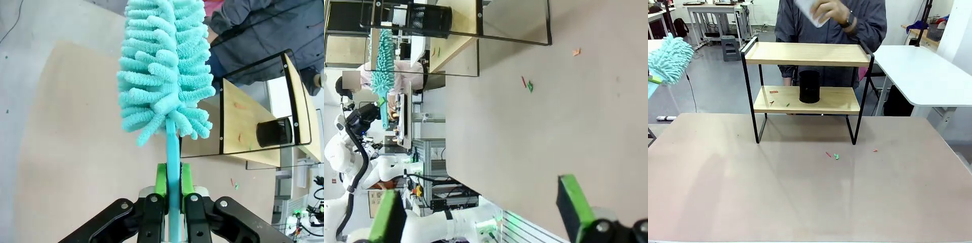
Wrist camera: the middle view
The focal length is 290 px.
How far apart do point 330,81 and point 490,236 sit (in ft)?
18.406

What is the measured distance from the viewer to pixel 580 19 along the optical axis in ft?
1.511

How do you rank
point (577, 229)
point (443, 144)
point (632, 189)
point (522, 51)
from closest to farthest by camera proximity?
1. point (577, 229)
2. point (632, 189)
3. point (522, 51)
4. point (443, 144)

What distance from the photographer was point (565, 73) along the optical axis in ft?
1.669

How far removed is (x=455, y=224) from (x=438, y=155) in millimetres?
1795

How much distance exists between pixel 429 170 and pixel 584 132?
6.902ft

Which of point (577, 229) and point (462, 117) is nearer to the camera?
point (577, 229)

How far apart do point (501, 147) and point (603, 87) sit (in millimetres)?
386

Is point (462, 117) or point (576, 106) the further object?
point (462, 117)

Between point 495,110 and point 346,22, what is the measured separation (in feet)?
19.810

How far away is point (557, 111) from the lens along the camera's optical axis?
53.7cm

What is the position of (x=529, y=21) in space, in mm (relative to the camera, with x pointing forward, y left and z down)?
(612, -101, -225)

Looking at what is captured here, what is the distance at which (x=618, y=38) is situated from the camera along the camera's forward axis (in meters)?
0.383

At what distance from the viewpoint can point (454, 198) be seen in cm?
261.4

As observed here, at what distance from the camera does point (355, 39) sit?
5.763m

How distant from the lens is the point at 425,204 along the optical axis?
2.550 meters

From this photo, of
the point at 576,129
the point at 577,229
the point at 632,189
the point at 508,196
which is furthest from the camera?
the point at 508,196

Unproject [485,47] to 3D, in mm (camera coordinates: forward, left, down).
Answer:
(856, 0, -227)

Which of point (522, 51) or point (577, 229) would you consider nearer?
point (577, 229)

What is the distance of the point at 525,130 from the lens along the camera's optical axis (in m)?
0.645

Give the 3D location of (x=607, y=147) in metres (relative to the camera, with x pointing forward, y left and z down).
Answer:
(0.415, -0.189, 0.042)

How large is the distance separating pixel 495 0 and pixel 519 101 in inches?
13.02

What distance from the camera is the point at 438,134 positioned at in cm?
301.7
